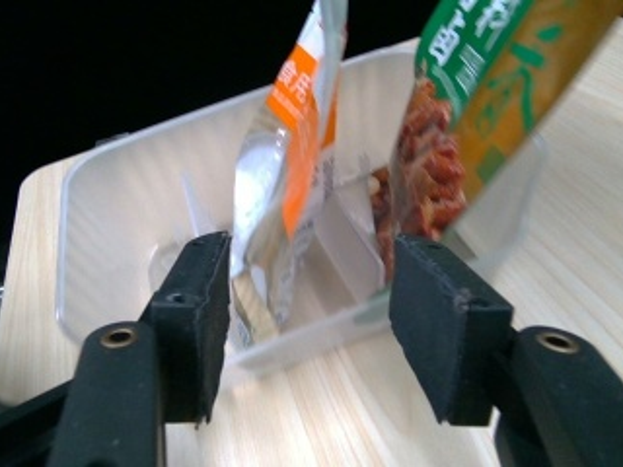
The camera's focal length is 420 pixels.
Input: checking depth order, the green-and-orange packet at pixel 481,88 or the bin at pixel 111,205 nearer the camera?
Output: The green-and-orange packet.
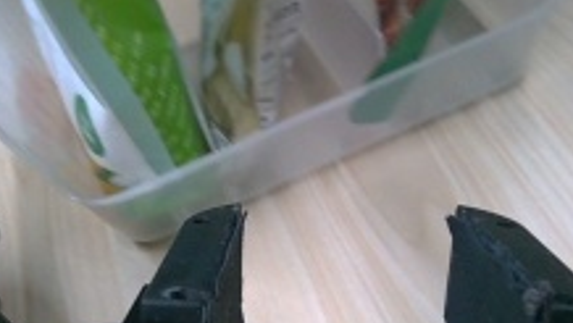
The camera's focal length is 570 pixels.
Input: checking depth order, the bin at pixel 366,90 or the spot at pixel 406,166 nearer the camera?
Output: The bin at pixel 366,90.
